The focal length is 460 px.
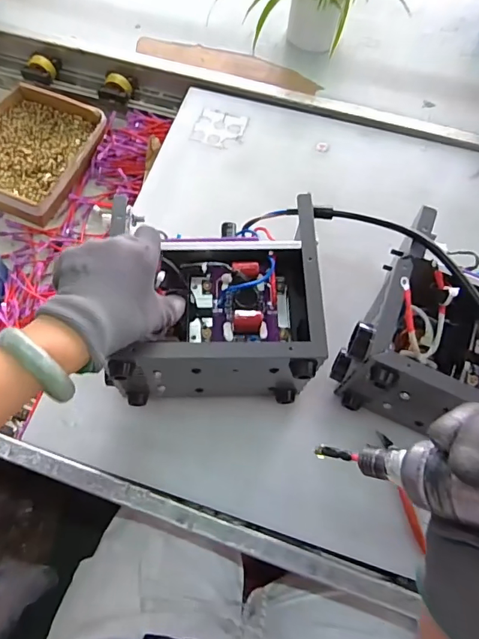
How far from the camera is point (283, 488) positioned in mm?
532

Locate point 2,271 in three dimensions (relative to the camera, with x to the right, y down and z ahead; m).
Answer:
(-0.353, -0.072, 0.665)

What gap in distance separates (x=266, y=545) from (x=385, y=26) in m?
0.819

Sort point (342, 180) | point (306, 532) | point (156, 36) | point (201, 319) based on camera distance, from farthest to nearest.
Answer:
1. point (156, 36)
2. point (342, 180)
3. point (306, 532)
4. point (201, 319)

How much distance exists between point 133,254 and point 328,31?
1.868 ft

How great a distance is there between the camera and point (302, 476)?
53.1cm

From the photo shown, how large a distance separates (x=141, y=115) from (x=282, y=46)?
0.270 metres

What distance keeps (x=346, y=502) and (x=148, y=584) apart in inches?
9.78

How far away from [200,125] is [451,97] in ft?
1.366

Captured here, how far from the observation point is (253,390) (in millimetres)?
549

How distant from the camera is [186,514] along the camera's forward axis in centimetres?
49.4

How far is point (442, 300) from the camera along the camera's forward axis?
43.3 centimetres

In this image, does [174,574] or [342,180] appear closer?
[174,574]

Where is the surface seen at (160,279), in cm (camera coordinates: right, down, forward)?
(-7.5, -3.9, 43.2)

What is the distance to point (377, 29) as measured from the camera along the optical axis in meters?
0.778

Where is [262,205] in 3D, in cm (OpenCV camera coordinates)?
(3.2, -16.7, 66.5)

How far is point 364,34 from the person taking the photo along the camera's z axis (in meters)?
0.772

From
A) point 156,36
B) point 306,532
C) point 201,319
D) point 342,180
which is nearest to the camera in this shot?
point 201,319

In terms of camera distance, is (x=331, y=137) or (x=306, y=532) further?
(x=331, y=137)

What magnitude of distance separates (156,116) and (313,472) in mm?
604

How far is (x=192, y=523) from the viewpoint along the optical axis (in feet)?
1.617

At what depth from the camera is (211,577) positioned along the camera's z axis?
22.63 inches
